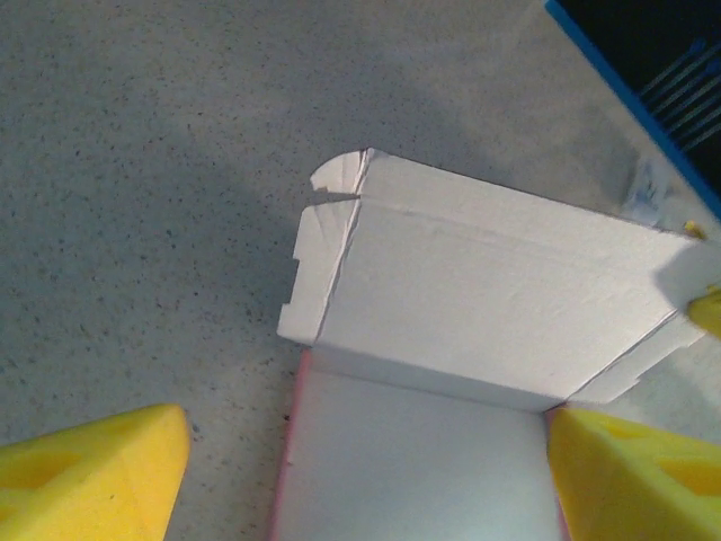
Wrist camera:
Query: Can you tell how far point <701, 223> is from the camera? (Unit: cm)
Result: About 57.6 centimeters from the camera.
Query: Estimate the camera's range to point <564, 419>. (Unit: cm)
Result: Approximately 8.6 centimeters.
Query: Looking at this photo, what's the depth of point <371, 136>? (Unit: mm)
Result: Somewhere near 439 millimeters.
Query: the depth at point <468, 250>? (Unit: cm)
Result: Depth: 21.7 centimeters.
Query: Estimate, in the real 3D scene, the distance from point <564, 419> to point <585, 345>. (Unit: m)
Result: Somewhere around 0.204 meters.
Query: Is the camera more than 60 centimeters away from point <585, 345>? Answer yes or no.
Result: no
